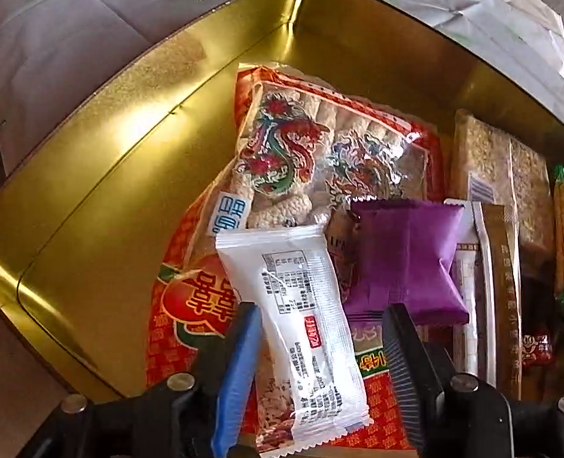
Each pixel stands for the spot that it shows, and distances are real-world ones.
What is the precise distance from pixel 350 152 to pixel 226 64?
0.104 metres

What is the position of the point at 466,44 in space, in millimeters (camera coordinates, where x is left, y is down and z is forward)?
(-190, -195, 316)

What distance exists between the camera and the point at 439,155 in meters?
0.220

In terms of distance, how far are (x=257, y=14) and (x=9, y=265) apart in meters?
0.206

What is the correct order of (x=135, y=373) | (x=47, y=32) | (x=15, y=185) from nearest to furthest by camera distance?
(x=15, y=185), (x=135, y=373), (x=47, y=32)

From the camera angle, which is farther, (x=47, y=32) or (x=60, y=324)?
(x=47, y=32)

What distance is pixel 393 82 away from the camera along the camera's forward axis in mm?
252

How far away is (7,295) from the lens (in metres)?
0.127

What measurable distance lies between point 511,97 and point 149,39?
0.877 ft

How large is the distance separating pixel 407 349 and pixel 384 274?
0.056 m

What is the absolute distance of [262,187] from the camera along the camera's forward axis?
0.166 meters

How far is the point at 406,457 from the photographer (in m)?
0.131

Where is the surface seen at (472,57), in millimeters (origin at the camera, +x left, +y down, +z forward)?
(-132, -121, 213)

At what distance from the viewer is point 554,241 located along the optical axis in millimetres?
171

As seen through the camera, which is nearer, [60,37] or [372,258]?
[372,258]

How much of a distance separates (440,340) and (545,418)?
0.100 meters

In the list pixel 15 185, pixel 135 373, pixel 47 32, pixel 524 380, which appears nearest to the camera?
pixel 15 185

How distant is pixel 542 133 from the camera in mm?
218

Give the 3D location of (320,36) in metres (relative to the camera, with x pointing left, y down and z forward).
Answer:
(-0.027, -0.151, 0.260)

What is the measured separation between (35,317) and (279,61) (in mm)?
218

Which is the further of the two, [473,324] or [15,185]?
[473,324]

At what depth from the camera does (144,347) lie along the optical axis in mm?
145

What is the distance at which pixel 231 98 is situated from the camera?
0.701 feet
